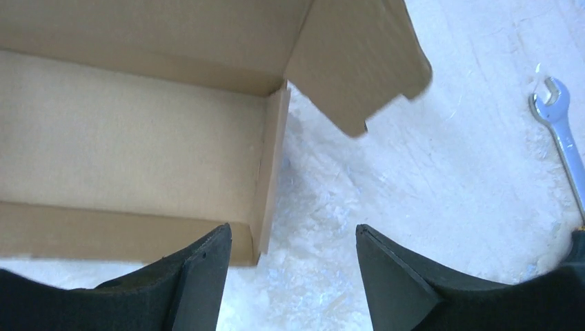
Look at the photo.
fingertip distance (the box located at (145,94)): 5 inches
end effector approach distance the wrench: 5 inches
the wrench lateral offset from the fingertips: 8 inches to the right
